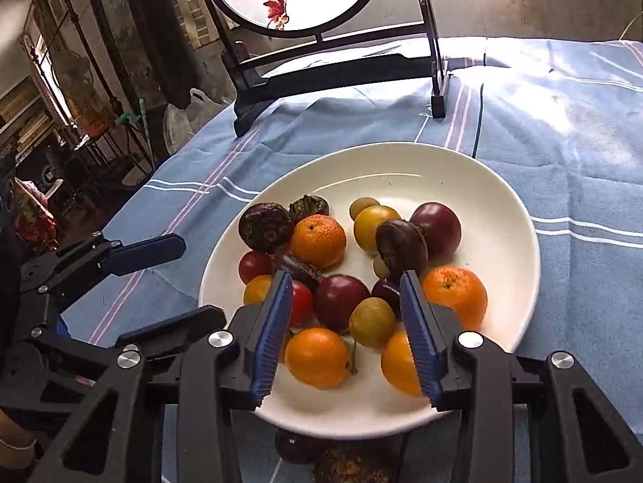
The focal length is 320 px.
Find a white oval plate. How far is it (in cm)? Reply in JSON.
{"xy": [404, 176], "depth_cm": 29.2}
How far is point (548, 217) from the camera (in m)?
0.227
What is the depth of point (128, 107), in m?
1.664
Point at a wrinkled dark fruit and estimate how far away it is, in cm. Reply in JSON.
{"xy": [266, 225], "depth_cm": 23.5}
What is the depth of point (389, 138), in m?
0.387
